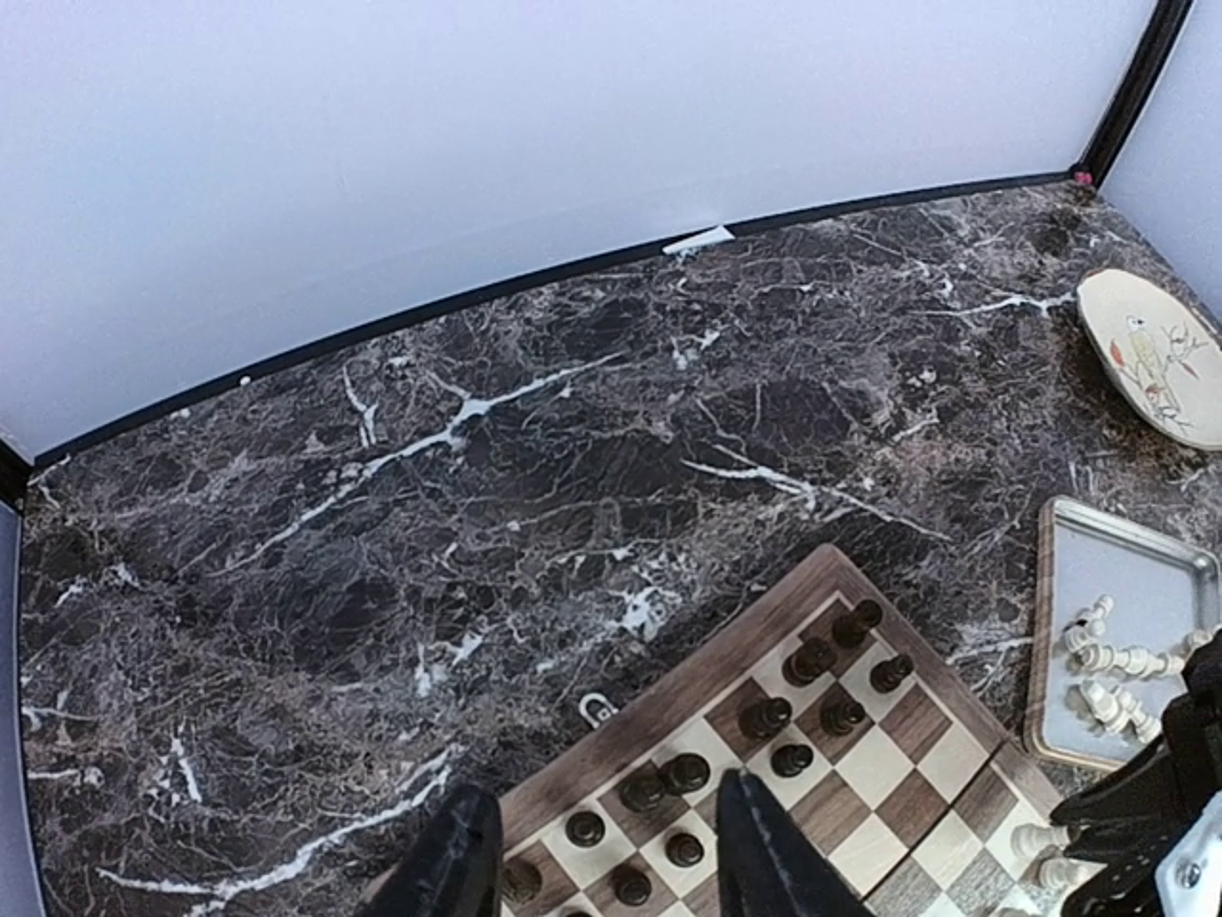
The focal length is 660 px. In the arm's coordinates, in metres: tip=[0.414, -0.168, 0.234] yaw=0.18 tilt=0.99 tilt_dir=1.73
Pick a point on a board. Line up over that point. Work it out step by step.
Board: at (913, 801)
Spot straight below the gripper: (595, 828)
Gap right in the image: about 0.149 m
Gap up in the image: about -0.002 m
Image right, in the arm's axes = (cos(yaw), sin(yaw)) = (cos(0.18), sin(0.18)) = (0.984, 0.179)
Image up, in the arm's axes = (-sin(yaw), cos(yaw)) = (-0.179, 0.984)
Move = gap right * image right + gap up * image up = 0.149 * (0.984, 0.179) + (-0.002) * (-0.179, 0.984) = (0.147, 0.025) m
New position = tip + move = (0.414, -0.168) + (0.147, 0.025) = (0.561, -0.143) m
Distance to move = sqrt(0.147^2 + 0.025^2) = 0.149 m
Lined up before moving (within 0.02 m)? 0.149 >= 0.02, so no
